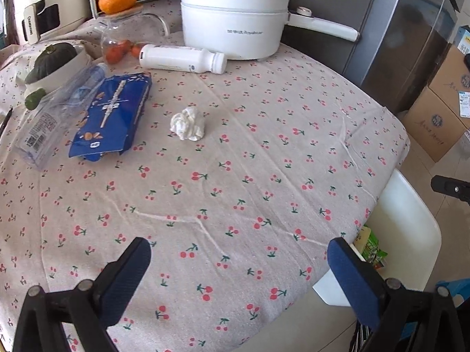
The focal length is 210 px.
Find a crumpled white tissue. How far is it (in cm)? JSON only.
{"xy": [188, 123], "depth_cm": 24.5}
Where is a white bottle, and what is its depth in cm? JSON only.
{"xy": [182, 58], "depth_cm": 31.5}
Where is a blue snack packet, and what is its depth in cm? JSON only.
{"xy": [111, 119], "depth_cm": 23.5}
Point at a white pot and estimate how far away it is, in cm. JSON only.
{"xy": [235, 21], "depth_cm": 28.9}
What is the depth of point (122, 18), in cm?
27.5
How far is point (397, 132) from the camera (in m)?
0.322
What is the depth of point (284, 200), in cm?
22.9
